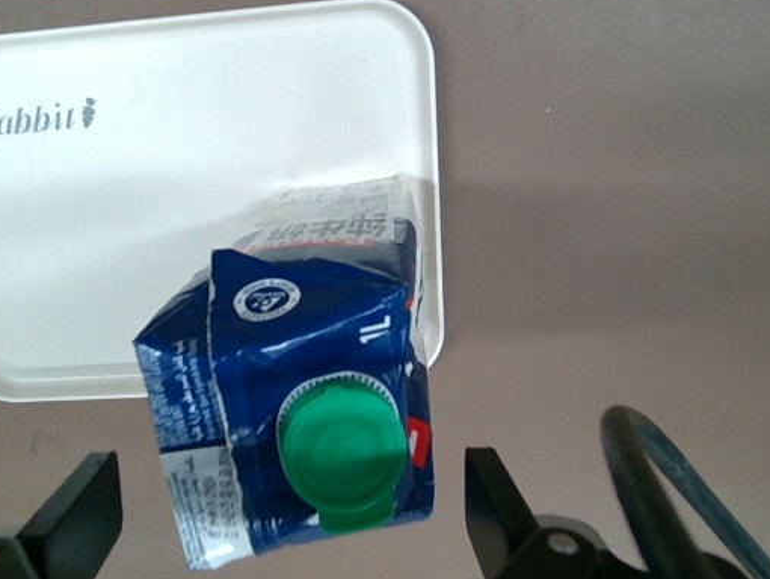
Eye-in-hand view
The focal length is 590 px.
**teleop check: sideways distance from claw to the cream tray at (147,182)?**
left 9.3 centimeters

**need to line the fingers up with the green cap at (341,452), which way, left or right?**
right

**Along the gripper's pointing direction, would the cream tray at (147,182) lie beyond a 37 centimeters advance?**
no

**The gripper should point straight at the carton at (283,334). How far must it move in each in-plane direction?**
left 0.1 centimeters, up 4.1 centimeters

**How far vertically does the cream tray at (147,182) sit from the gripper's forward line, in the gripper's own frame?**
up 7.6 centimeters

**Need depth of the carton at (283,334) from the camera.**
approximately 13.9 centimeters

